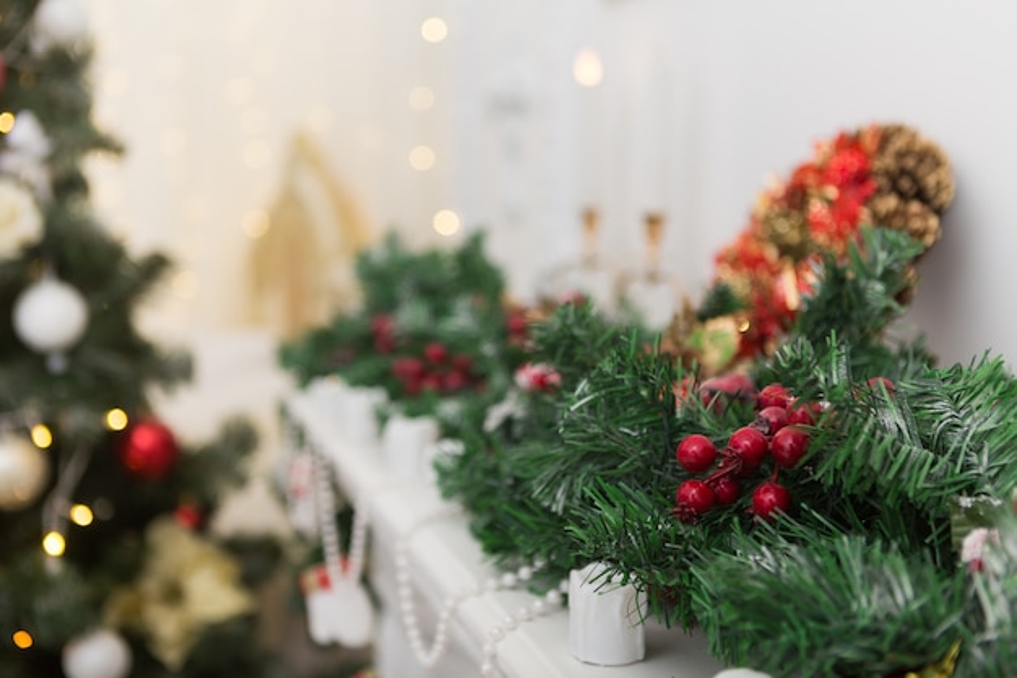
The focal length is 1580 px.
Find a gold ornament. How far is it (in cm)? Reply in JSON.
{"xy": [179, 592], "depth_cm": 208.1}
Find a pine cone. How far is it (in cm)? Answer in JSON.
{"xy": [912, 169], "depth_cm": 123.8}
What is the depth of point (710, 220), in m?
1.728
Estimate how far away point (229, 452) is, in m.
2.135
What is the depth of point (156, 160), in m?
2.509
